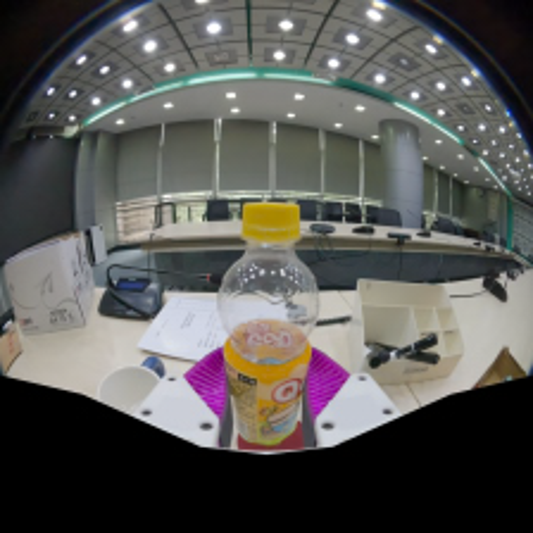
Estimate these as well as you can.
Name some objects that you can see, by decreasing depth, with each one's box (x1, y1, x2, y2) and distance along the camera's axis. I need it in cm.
1. black office chair: [366, 205, 378, 224]; 553.5 cm
2. black office chair: [345, 202, 362, 224]; 538.8 cm
3. black office chair: [324, 202, 343, 221]; 511.7 cm
4. black office chair: [297, 200, 316, 221]; 474.7 cm
5. black office chair: [155, 202, 176, 228]; 447.4 cm
6. black office chair: [205, 200, 231, 221]; 438.7 cm
7. black office chair: [376, 207, 402, 228]; 287.6 cm
8. white paper sheet: [138, 297, 226, 362]; 39.0 cm
9. white storage box: [352, 278, 464, 385]; 31.5 cm
10. white paper cup: [98, 366, 159, 414]; 18.4 cm

